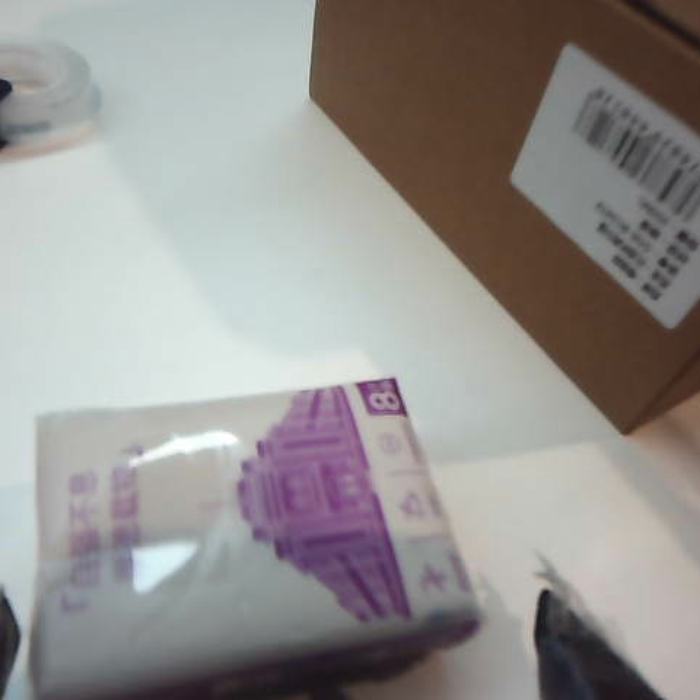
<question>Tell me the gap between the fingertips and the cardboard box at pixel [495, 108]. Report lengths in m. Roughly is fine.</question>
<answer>around 0.14 metres</answer>
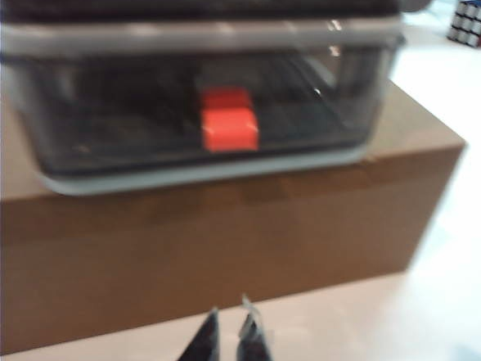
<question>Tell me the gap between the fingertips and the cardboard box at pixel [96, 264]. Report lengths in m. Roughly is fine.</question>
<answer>around 0.09 metres</answer>
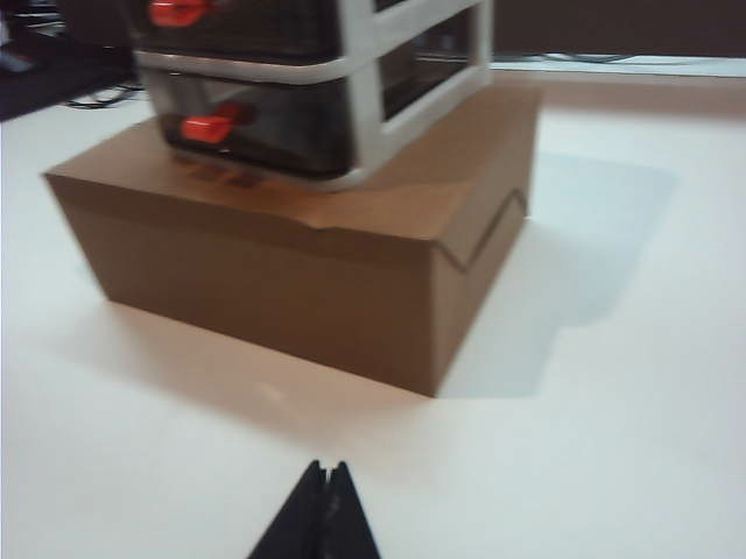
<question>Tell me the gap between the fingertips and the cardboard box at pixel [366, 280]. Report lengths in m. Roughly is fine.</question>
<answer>around 0.14 metres</answer>
